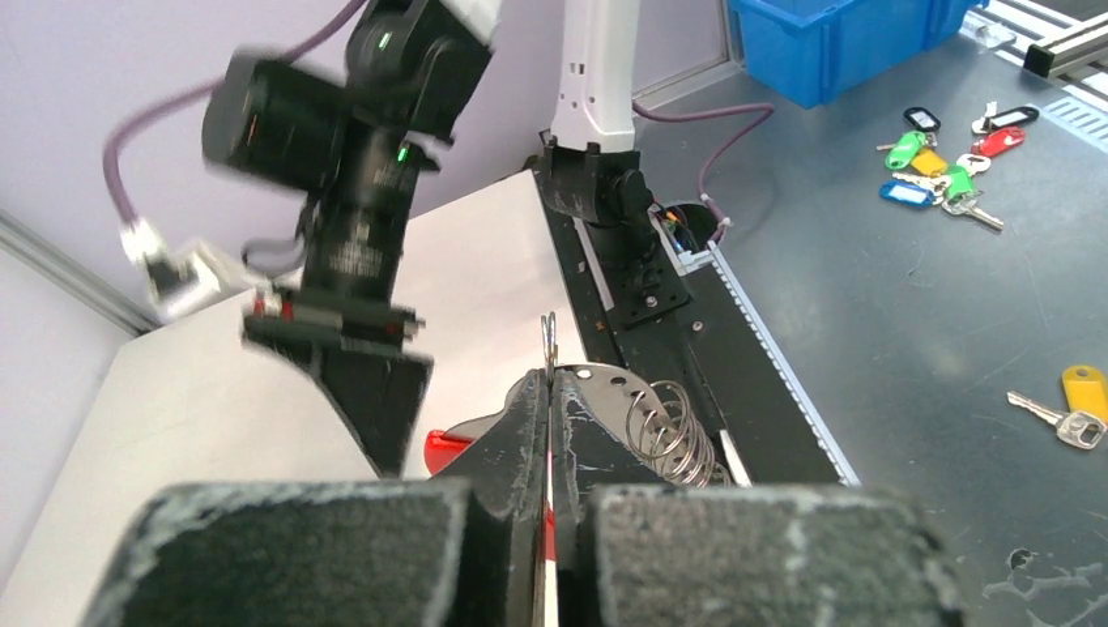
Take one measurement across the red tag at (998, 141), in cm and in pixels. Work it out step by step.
Physical size ≈ 5.1 cm
Edges: (974, 153), (1024, 130)
Size in the image = √((1024 - 974)² + (153 - 130)²) = 55 px
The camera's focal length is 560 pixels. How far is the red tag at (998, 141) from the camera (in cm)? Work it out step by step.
Distance = focal length × physical size / size in the image = 560 × 5.1 / 55 = 51.9 cm
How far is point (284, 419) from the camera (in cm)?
64.2
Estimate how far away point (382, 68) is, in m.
0.323
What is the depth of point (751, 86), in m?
0.730
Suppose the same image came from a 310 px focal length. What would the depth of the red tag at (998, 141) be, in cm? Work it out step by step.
Distance = focal length × physical size / size in the image = 310 × 5.1 / 55 = 28.7 cm
